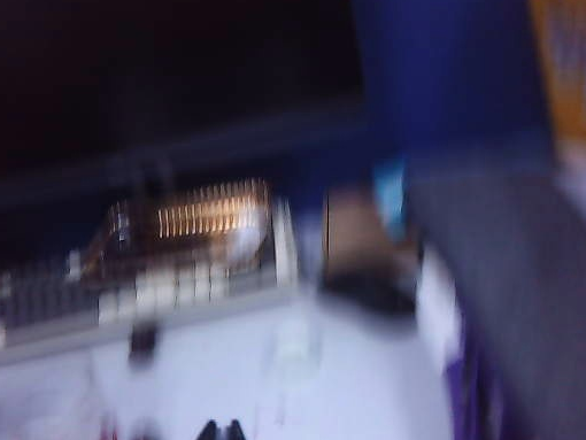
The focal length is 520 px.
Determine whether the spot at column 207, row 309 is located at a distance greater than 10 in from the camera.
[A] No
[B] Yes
B
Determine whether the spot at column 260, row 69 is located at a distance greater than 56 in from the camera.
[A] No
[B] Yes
A
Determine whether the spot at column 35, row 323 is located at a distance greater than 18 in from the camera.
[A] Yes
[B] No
A
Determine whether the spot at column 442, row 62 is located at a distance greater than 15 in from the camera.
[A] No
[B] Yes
B
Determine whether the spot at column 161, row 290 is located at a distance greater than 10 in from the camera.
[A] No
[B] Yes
B
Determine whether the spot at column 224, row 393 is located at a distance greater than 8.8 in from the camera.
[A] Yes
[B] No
A
